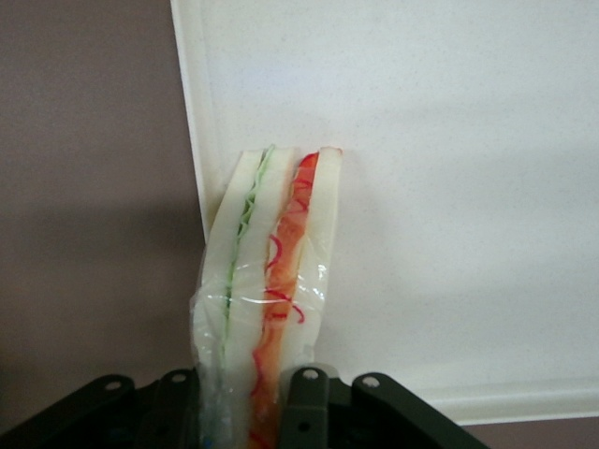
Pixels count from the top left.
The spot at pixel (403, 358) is 0.0 inches above the work surface.
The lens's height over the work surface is 7.6 inches.
